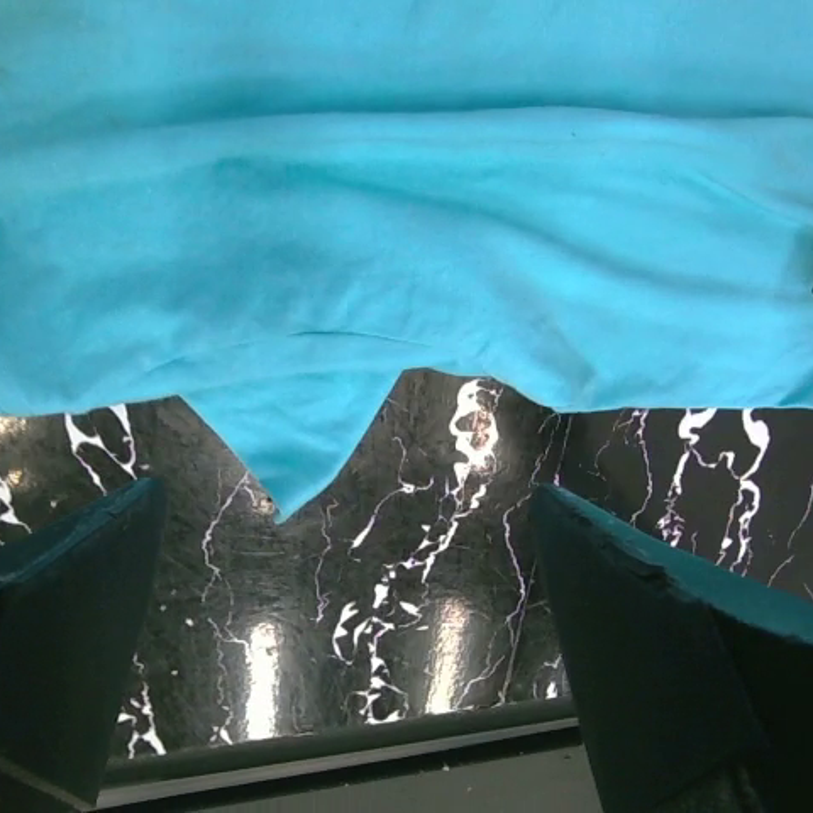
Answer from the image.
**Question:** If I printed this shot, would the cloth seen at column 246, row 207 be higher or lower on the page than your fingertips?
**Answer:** Higher.

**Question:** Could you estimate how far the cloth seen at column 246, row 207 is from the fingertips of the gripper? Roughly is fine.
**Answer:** 5 in.

